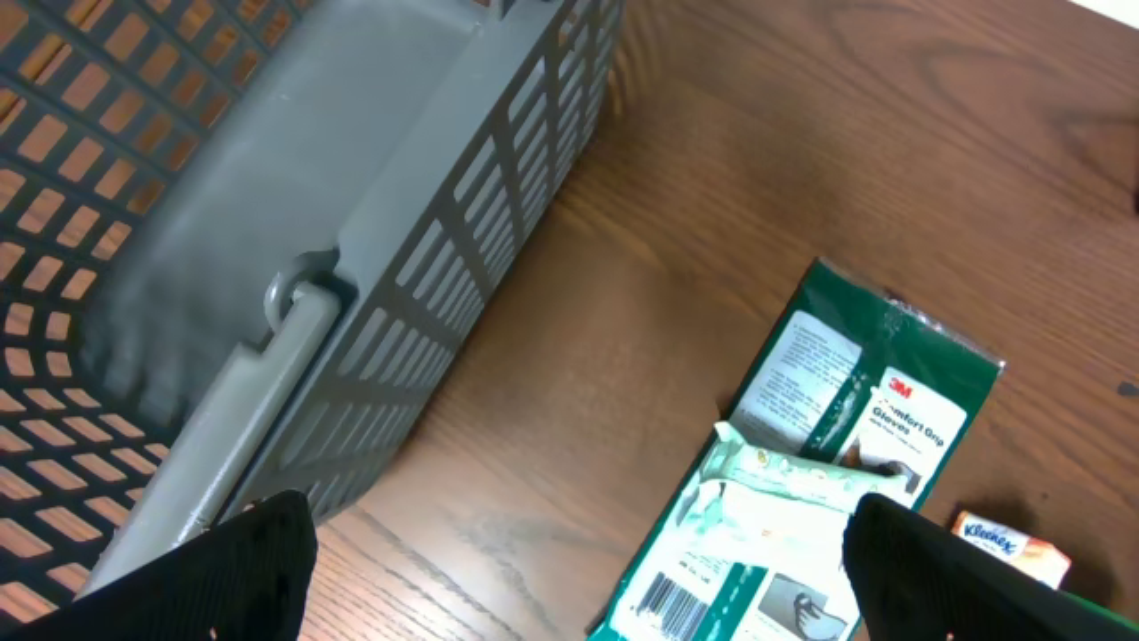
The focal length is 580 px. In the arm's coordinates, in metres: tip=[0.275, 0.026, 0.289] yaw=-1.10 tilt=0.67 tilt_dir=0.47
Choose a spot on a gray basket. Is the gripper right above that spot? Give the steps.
Gray basket: pixel (356, 267)
Spot straight below the gripper: (570, 468)
Gap right in the image ≈ -0.053 m
Gap up in the image ≈ 0.055 m
Image right, in the arm's axes = (cos(yaw), sin(yaw)) = (cos(-1.10), sin(-1.10)) = (0.454, -0.891)
Image up, in the arm's axes = (-sin(yaw), cos(yaw)) = (0.891, 0.454)
Move = gap right · image right + gap up · image up = -0.053 · (0.454, -0.891) + 0.055 · (0.891, 0.454) = (0.025, 0.072) m
Goal = tip + move = (0.275, 0.026) + (0.025, 0.072) = (0.300, 0.098) m
Distance to move = √(0.025² + 0.072²) = 0.076 m
Lined up (within 0.02 m)? 0.076 ≥ 0.02, so no
